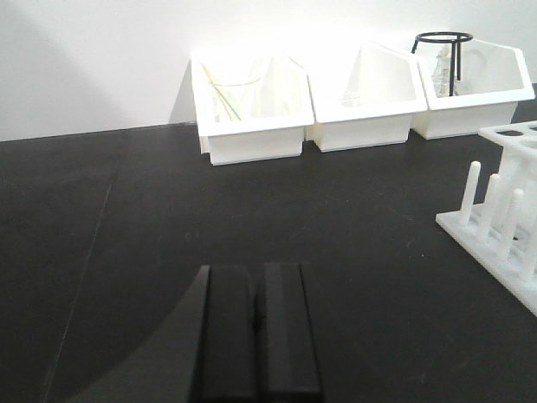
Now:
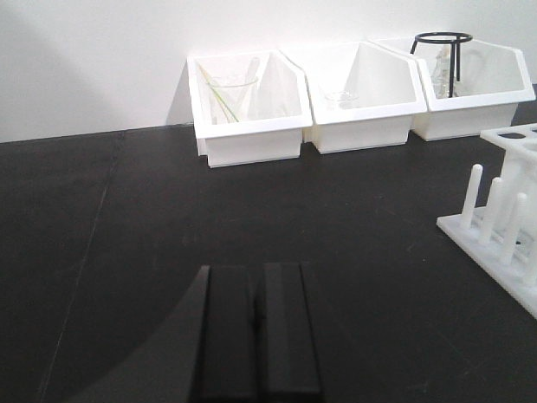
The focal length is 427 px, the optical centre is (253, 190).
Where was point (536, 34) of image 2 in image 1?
[536, 33]
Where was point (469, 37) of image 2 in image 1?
[470, 37]
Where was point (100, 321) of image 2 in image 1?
[105, 313]
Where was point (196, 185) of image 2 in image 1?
[198, 182]
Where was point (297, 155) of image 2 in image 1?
[299, 153]
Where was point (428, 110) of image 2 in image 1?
[428, 109]
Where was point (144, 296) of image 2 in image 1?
[148, 290]
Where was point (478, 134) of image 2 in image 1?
[477, 132]
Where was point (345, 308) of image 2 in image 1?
[344, 302]
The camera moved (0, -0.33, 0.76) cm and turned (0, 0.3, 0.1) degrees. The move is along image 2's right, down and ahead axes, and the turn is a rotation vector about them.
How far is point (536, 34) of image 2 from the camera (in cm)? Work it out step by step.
Match in image 1: (536, 33)
Lens distortion: small
Without the rotation = (536, 33) rotated by (0, -0.3, -0.1) degrees = (533, 33)
Shift in x = 533 - 536 = -3 px, too small to triangulate
Estimated depth ~ 80.9 cm
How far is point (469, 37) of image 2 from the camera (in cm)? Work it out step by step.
Match in image 1: (470, 37)
Lens distortion: small
Without the rotation = (470, 37) rotated by (0, -0.3, -0.1) degrees = (467, 37)
Shift in x = 467 - 469 = -2 px, too small to triangulate
Estimated depth ~ 64.3 cm
